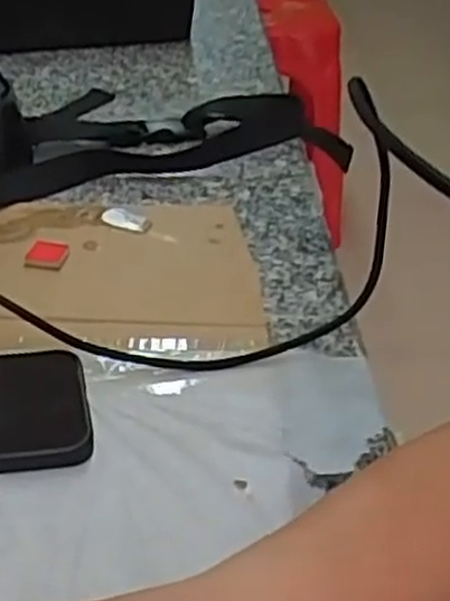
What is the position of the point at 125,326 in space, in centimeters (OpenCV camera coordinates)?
(-5.7, 1.5, 49.6)

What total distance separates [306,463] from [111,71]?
21.64 inches

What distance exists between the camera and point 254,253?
0.58m

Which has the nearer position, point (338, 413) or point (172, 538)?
point (172, 538)

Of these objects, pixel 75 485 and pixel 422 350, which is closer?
pixel 75 485

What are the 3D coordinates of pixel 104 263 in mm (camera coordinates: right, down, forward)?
(-77, -24, 547)

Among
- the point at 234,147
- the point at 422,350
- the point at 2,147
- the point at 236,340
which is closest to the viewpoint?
the point at 236,340

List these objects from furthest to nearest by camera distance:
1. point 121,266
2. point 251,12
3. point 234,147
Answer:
point 251,12 > point 234,147 > point 121,266

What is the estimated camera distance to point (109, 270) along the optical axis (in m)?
0.54

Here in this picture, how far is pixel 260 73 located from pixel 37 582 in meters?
0.63

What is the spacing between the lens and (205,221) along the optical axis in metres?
0.60

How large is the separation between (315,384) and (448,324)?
1.16 metres

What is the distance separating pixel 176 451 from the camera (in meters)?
0.40

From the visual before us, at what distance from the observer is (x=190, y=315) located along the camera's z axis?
509mm

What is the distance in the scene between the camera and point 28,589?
337mm

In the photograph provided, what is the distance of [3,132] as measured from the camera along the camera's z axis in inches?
24.21

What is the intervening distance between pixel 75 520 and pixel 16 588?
0.129ft

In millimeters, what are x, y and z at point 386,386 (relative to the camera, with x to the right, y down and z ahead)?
(288, 156, 1590)

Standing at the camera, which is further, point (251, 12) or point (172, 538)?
point (251, 12)

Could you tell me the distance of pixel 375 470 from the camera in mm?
343

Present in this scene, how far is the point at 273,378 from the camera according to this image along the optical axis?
462mm

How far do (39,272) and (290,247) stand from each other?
169 mm

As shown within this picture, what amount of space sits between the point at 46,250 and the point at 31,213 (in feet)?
0.20
